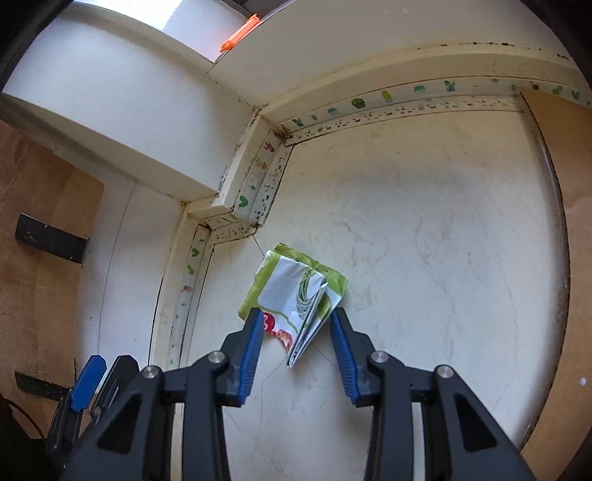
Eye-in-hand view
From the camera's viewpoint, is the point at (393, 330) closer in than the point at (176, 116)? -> Yep.
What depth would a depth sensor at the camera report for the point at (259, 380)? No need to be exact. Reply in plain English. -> Looks like 15 centimeters.
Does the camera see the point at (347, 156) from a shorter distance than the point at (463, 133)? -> Nope.
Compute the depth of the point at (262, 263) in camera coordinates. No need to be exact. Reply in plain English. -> It's about 14 centimeters away.
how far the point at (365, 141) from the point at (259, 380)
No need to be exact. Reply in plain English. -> That's roughly 19 centimeters.
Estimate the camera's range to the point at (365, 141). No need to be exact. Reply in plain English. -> That's 15 centimeters.
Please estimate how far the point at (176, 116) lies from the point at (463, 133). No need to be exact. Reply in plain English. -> Roughly 21 centimeters in a straight line.
